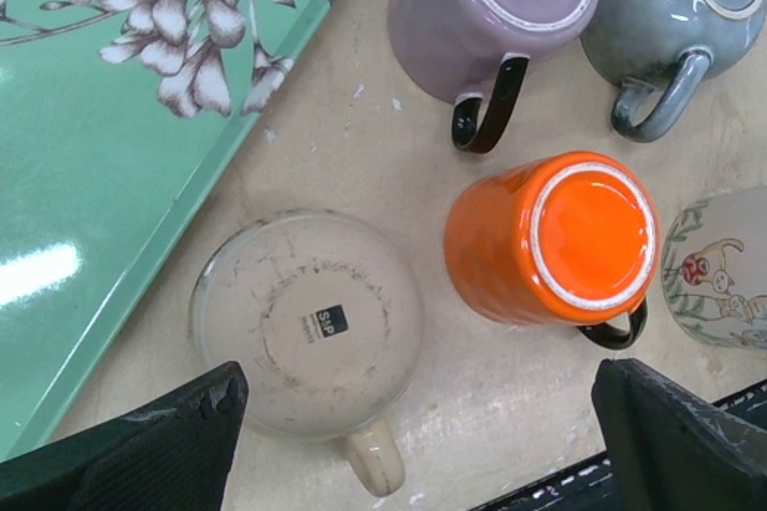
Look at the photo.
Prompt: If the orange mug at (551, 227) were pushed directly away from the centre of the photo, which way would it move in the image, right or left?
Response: Right.

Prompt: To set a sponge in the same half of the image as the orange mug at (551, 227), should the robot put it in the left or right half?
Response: Right.

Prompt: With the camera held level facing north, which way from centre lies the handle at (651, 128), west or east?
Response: East.

